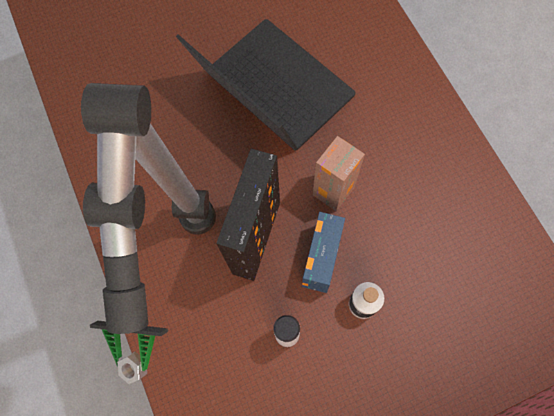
Input: Let me check the distance from the bottle at <366, 300> to the nut at <127, 369>.
Output: approx. 0.49 meters
Input: between the nut at <127, 369> and the bottle at <366, 300> which is further from camera
Output: the bottle
Input: From this vantage point, how far off is the spot at pixel <278, 135>?
Output: approx. 1.33 meters
Input: Tell me how far it is between the spot at pixel <278, 135> and the box at <323, 252>.
Output: approx. 0.34 meters
Input: Compute the depth of the box at <323, 252> in camera coordinates.
Output: approx. 1.15 meters
Input: Let me know the depth of the spot at pixel <188, 172>.
Output: approx. 1.33 meters
